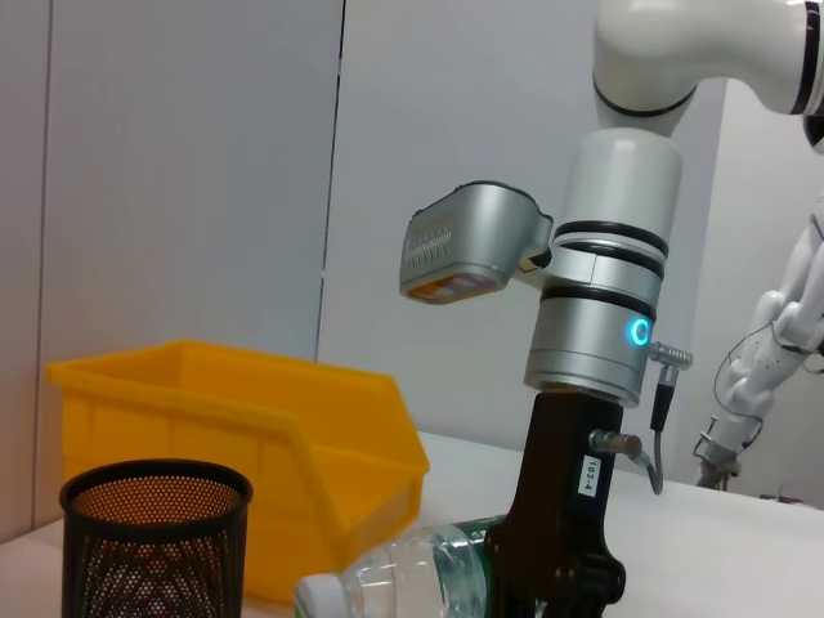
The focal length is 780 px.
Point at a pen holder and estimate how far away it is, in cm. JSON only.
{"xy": [156, 533], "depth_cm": 31.7}
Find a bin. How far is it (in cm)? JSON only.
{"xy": [259, 426], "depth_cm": 44.2}
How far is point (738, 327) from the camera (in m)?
2.516
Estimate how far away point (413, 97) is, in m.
0.833
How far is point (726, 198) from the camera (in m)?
2.483
